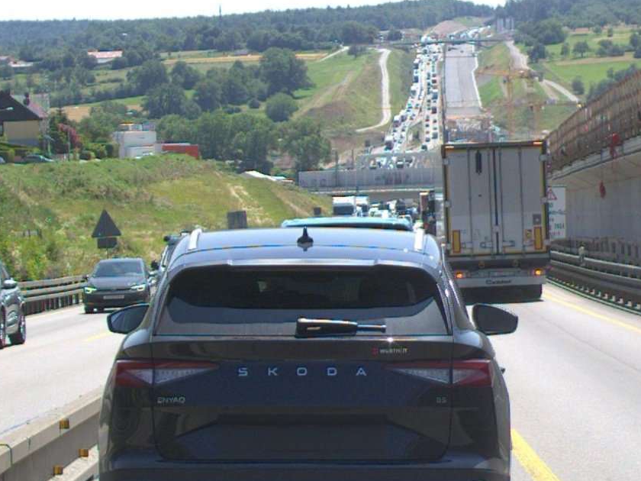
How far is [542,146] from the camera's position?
211ft

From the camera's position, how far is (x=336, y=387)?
10.5 m

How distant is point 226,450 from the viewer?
10538 mm

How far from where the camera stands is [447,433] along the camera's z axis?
34.6ft

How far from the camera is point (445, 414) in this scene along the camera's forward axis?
34.7ft

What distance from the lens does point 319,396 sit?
34.5ft

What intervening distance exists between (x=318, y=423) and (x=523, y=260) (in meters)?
54.2

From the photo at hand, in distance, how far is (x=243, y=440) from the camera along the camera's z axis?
10548 millimetres

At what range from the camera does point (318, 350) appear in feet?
34.3

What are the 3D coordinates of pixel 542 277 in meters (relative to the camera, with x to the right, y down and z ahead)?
(5.47, 0.91, 64.43)

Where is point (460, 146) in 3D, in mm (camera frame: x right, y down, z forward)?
(3468, -2322, 64629)

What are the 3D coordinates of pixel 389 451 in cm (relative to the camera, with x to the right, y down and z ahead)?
(28, 85, 1055)

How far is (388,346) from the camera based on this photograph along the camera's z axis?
10.5 metres
